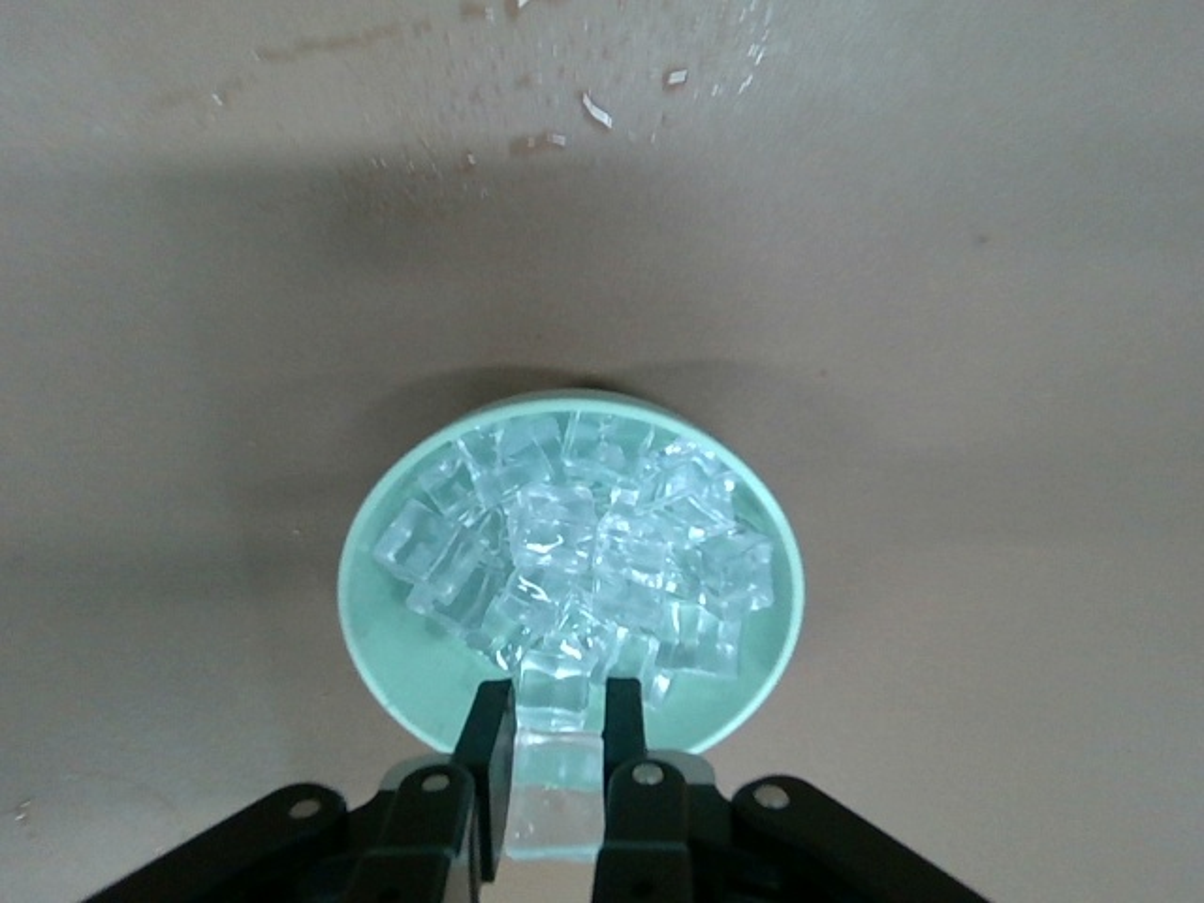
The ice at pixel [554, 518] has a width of 0.026 meters.
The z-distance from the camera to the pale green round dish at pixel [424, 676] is 0.232 meters.
